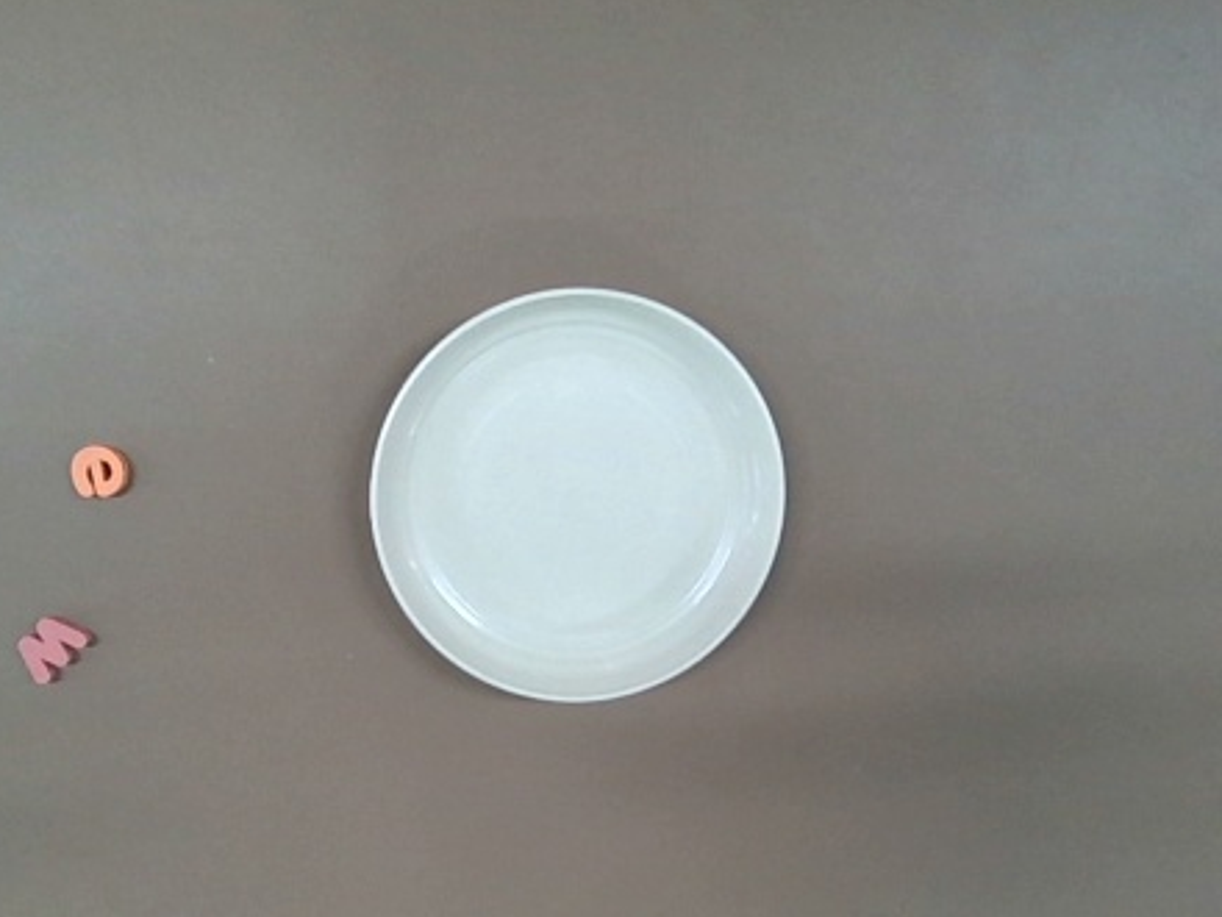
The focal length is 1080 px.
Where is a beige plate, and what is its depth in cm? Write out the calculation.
Location: (579, 490)
Edges: (370, 496), (784, 496)
Size in pixels = 784 - 370 = 414 px
Actual size ≈ 19.9 cm
Distance from the camera = focal length × actual size / size in pixels = 1080 × 19.9 / 414 = 51.9 cm
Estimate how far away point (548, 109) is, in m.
0.50
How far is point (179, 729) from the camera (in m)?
0.56
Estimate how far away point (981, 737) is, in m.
0.57
